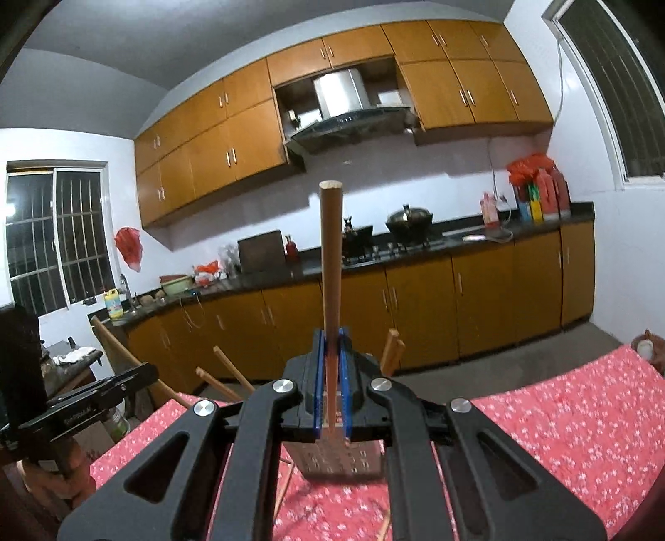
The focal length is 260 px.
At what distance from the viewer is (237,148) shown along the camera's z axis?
1626mm

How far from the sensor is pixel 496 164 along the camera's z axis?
5.250 ft

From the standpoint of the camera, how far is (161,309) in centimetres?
154.2

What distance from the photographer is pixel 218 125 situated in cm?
161.8

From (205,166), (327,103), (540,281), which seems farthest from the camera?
(205,166)

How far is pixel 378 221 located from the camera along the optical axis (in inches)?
74.51

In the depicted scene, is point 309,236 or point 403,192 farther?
point 309,236

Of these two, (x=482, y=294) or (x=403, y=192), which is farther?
(x=403, y=192)

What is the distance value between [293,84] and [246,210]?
1129mm

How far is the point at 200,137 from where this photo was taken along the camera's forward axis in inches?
65.65

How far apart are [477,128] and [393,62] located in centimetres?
76.2

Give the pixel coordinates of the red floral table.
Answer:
(561, 420)

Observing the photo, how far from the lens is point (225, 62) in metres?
1.526

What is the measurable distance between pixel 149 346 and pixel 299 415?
1.822 metres

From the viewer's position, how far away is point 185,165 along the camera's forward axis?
174.3cm

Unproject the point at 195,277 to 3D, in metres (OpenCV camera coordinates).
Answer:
(-1.259, 0.065, 2.142)

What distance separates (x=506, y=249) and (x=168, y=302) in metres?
2.315

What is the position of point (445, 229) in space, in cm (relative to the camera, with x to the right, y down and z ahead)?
(85.4, -30.9, 178.0)

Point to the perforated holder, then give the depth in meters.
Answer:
(341,462), 0.283 meters
